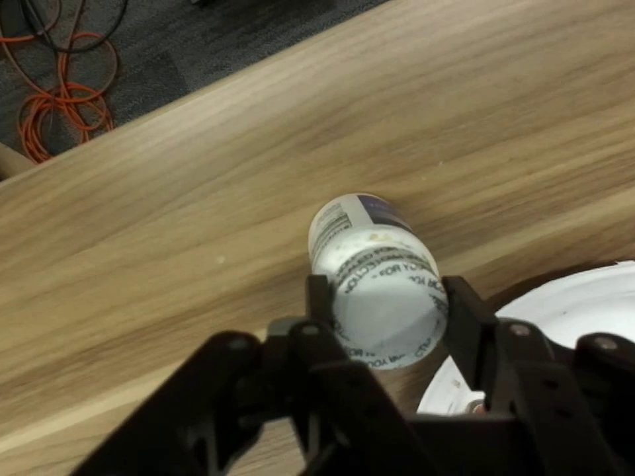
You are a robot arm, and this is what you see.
> Camera distance of the point at [86, 366]? [cm] Leave out the unit.
25.2
> Compute the depth of the point at [321, 80] in camera coordinates. [cm] Leave out the unit.
21.3
> How far apart are the point at [321, 80] and the point at [282, 424] in real space, point to point? [cm] Leave out the unit.
18.3
> how far is it the point at [209, 117] to the point at [86, 366]
[cm] Leave out the unit.
14.8
> distance from camera to the point at [550, 80]? [cm] Leave out the unit.
21.9
